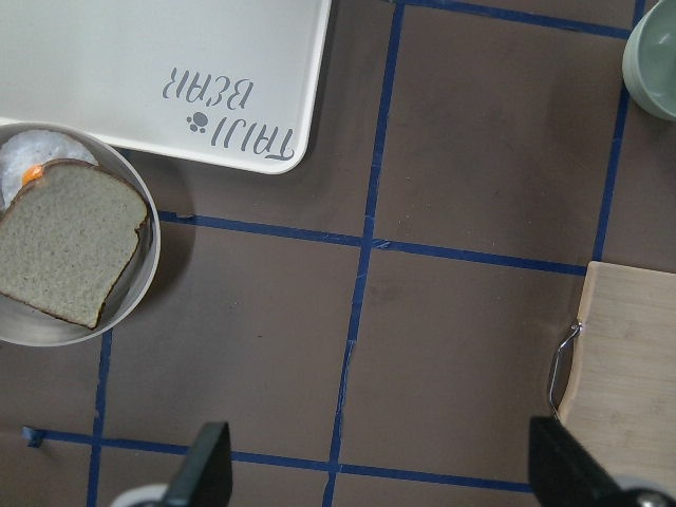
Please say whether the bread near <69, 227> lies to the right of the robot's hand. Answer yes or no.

no

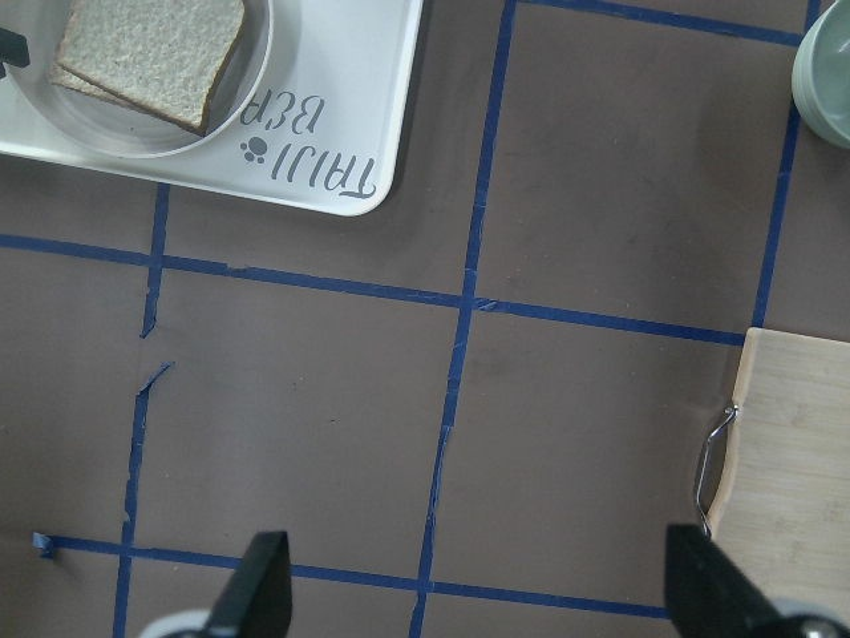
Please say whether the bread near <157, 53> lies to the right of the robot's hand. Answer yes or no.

no

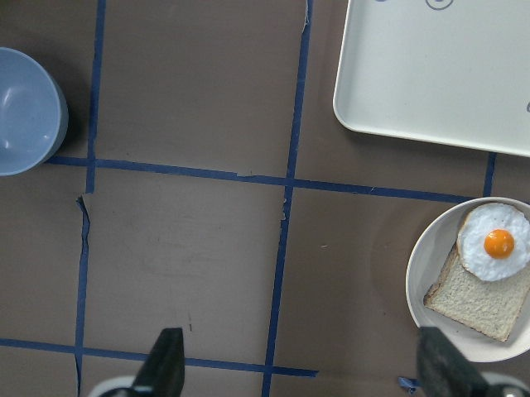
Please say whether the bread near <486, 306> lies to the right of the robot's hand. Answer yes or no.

yes

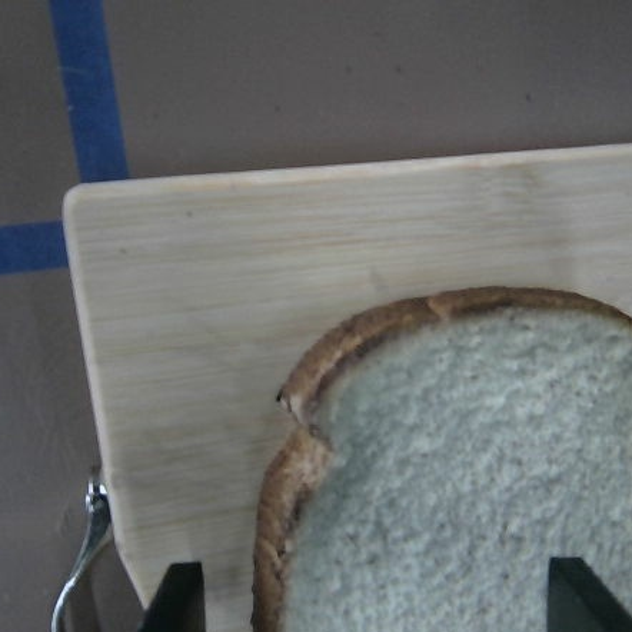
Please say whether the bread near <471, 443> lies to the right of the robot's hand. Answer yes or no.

yes

